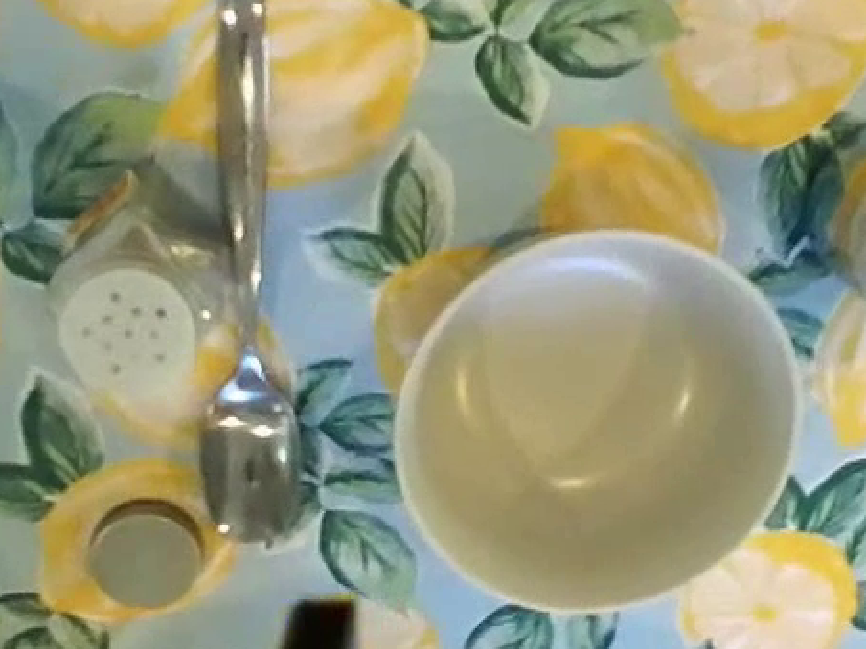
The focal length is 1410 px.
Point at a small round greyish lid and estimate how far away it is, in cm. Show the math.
Pixel: (146, 556)
Opposite edges: (106, 593), (187, 512)
Size in the image = sqrt((187 - 106)^2 + (593 - 512)^2) = 115 px
True size: about 4.6 cm
Distance = focal length * true size / size in the image = 1410 * 4.6 / 115 = 56.4 cm
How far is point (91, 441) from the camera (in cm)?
53.2
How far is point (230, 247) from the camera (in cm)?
50.1
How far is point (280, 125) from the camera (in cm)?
49.1
